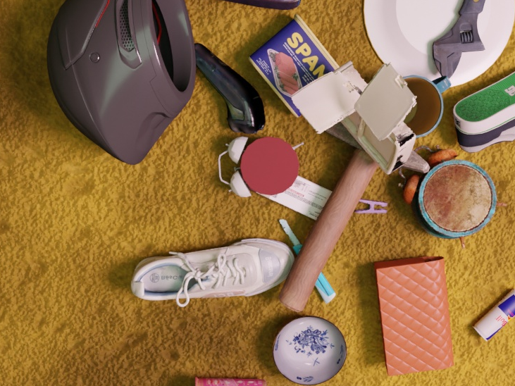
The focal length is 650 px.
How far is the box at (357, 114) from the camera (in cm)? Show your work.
Opposite edges: (329, 73), (405, 163)
Real size across the line of sight ≈ 14.9 cm
Apparent size = √((405 − 329)² + (163 − 73)²) = 118 px
Depth = focal length × real size ÷ apparent size = 650 × 14.9 ÷ 118 = 82.1 cm
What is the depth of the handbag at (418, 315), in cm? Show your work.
Opposite edges: (408, 258), (421, 371)
Real size across the line of sight ≈ 17.8 cm
Apparent size = √((421 − 408)² + (371 − 258)²) = 114 px
Depth = focal length × real size ÷ apparent size = 650 × 17.8 ÷ 114 = 101.5 cm
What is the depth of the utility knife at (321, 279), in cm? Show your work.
Opposite edges: (280, 218), (331, 300)
Real size across the line of sight ≈ 14.9 cm
Apparent size = √((331 − 280)² + (300 − 218)²) = 97 px
Depth = focal length × real size ÷ apparent size = 650 × 14.9 ÷ 97 = 99.8 cm
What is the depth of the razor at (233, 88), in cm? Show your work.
Opposite edges: (199, 43), (248, 134)
Real size across the line of sight ≈ 14.9 cm
Apparent size = √((248 − 199)² + (134 − 43)²) = 103 px
Depth = focal length × real size ÷ apparent size = 650 × 14.9 ÷ 103 = 94.0 cm
